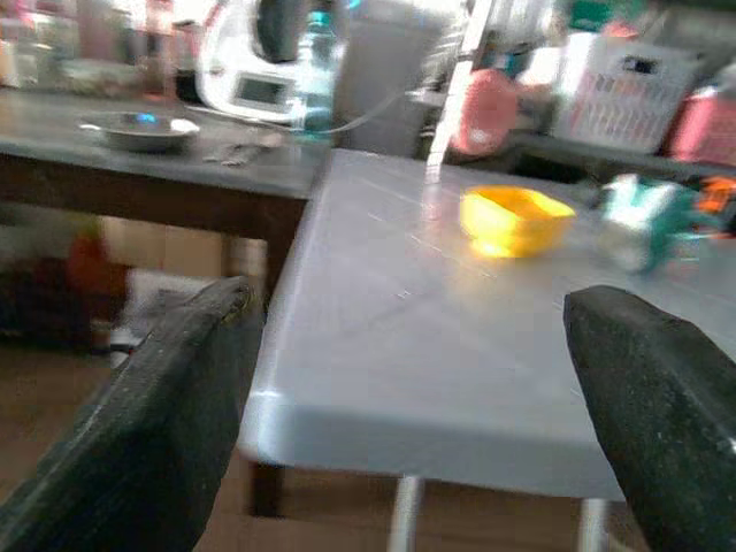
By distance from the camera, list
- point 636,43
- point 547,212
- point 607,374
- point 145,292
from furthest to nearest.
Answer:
point 145,292 → point 636,43 → point 547,212 → point 607,374

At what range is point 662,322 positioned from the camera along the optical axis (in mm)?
77

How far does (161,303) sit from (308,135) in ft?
1.846

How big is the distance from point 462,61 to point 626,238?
52.2cm

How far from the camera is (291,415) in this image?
0.242 meters

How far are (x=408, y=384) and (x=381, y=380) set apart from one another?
0.016 m

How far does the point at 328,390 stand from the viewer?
24.9cm

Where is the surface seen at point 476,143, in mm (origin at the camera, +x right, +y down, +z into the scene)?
(203, -236, 875)

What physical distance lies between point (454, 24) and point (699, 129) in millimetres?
543

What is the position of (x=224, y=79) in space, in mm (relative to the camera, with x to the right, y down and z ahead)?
(-301, -397, 979)

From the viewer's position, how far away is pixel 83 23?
1.101 meters

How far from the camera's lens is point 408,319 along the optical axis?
33.5cm

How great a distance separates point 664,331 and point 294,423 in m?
0.201

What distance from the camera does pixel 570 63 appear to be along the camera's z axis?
2.937ft

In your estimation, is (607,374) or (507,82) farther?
(507,82)

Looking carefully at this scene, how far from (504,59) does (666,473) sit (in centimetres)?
116.3

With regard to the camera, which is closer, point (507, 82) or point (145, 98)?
point (507, 82)

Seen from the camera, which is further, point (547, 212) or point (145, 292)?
point (145, 292)

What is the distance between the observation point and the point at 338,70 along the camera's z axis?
100.3 centimetres

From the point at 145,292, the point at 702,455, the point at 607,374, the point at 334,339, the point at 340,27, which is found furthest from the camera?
the point at 145,292

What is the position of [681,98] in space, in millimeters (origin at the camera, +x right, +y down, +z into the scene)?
(605, -330, 901)

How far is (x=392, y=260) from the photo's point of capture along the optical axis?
17.10 inches

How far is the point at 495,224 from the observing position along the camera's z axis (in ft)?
1.540
